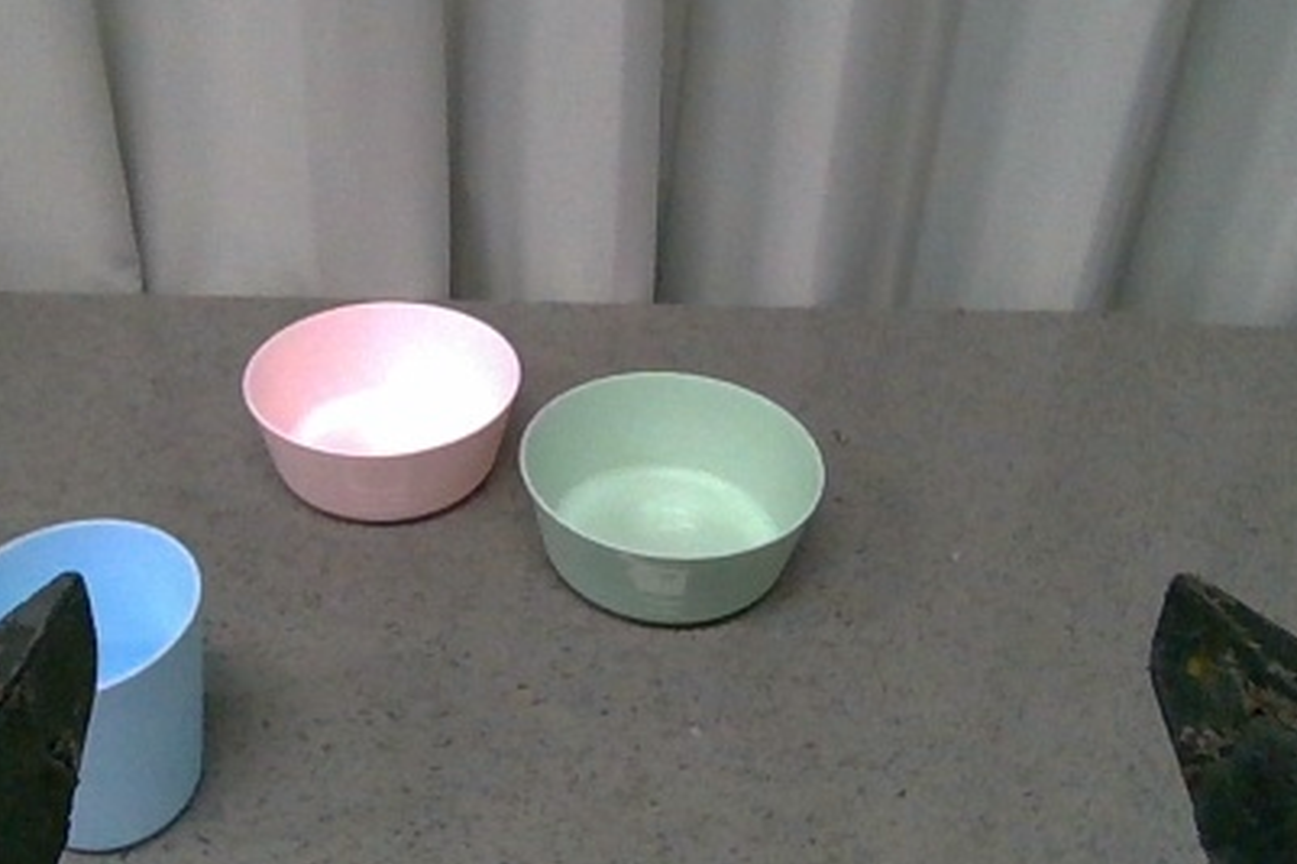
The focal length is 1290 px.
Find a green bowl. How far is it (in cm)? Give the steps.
Location: (674, 483)
Opposite edges: (535, 498), (816, 498)
Size in the image = 816 - 535 = 281 px
Actual size ≈ 11.4 cm
Depth = focal length × actual size / size in the image = 1290 × 11.4 / 281 = 52.3 cm
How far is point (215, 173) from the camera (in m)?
0.694
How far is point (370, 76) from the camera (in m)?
0.646
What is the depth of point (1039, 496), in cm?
56.6
